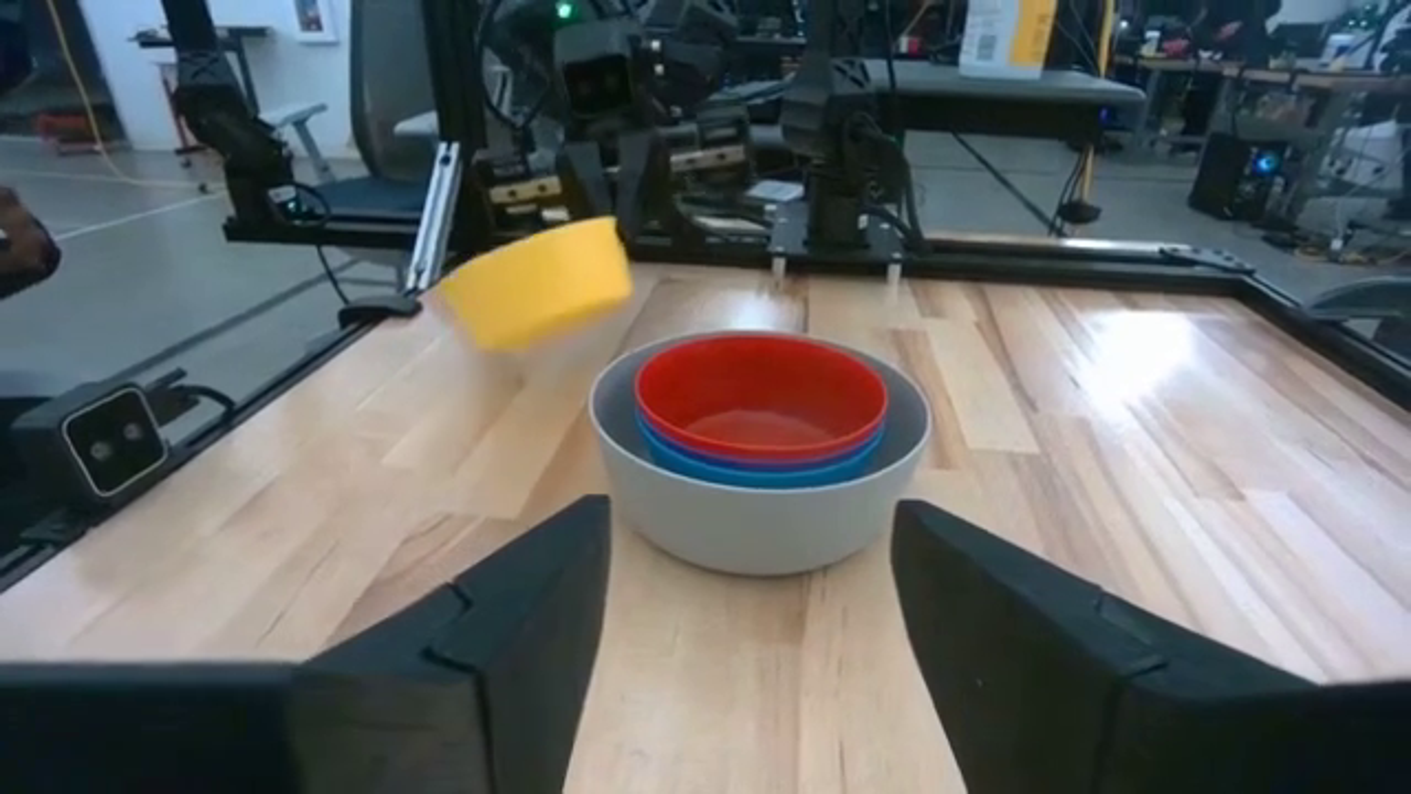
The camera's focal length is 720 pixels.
length the yellow bowl at x=552, y=279 please
(Unit: meters)
Answer:
0.100 meters
The grey bowl at x=741, y=530 and the yellow bowl at x=552, y=279: which of them is farther from the lens?
Answer:
the yellow bowl
From this photo, how wide is the yellow bowl at x=552, y=279, in meters?
Answer:
0.051 meters
Report the depth value at the blue bowl at x=845, y=470. (Unit: meters)
Answer:
0.296 meters
What's the distance from my viewpoint to the red bowl at x=752, y=395, in meters?
Answer:
0.384 meters
Using depth, how far is the red bowl at x=752, y=395 from the grey bowl at x=741, y=530, in meters?
Answer:
0.115 meters
